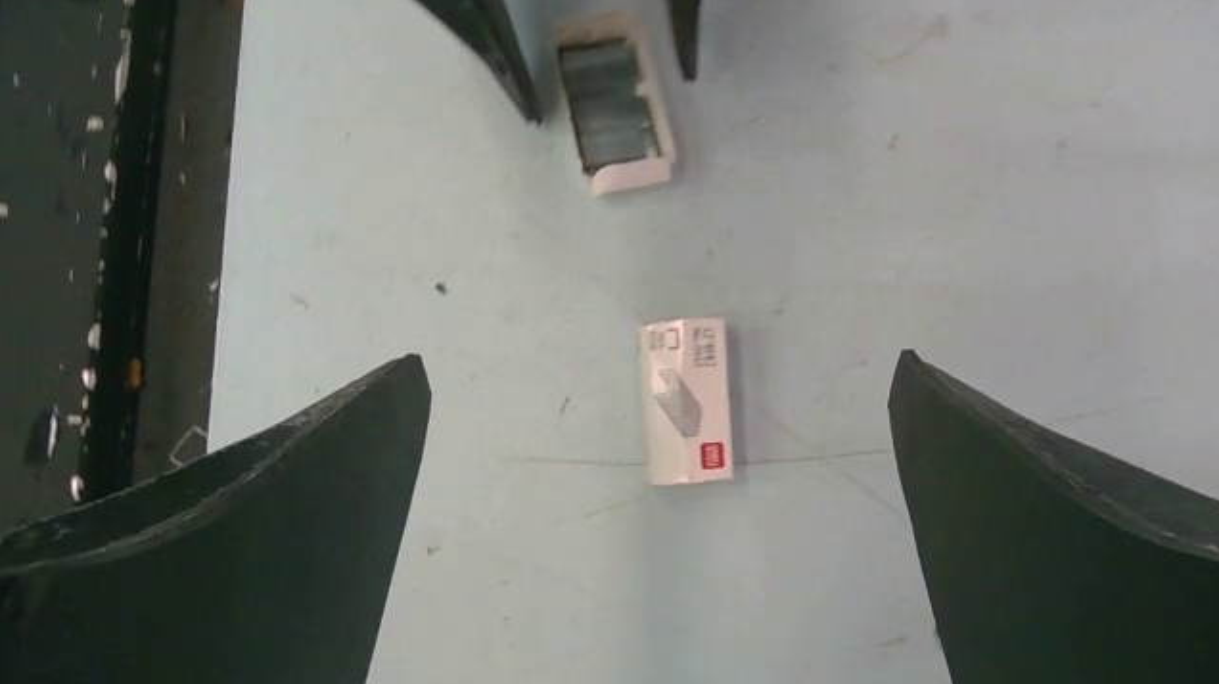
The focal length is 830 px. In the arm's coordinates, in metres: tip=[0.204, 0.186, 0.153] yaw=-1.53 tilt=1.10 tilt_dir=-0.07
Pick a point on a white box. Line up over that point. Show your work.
White box: pixel (689, 449)
Where the gripper would land: (572, 413)
Error right in the image ≈ 0.036 m
Error up in the image ≈ -0.012 m
Image right, in the arm's axes = (cos(yaw), sin(yaw)) = (cos(-1.53), sin(-1.53)) = (0.041, -0.999)
Image up, in the arm's axes = (-sin(yaw), cos(yaw)) = (0.999, 0.041)
Move = error right × image right + error up × image up = 0.036 × (0.041, -0.999) + (-0.012) × (0.999, 0.041) = (-0.011, -0.036) m
Goal = tip + move = (0.204, 0.186) + (-0.011, -0.036) = (0.193, 0.150) m
Length of the move = √((-0.011)² + (-0.036)²) = 0.038 m
Lined up to begin with (within 0.02 m)? 0.038 ≥ 0.02, so no
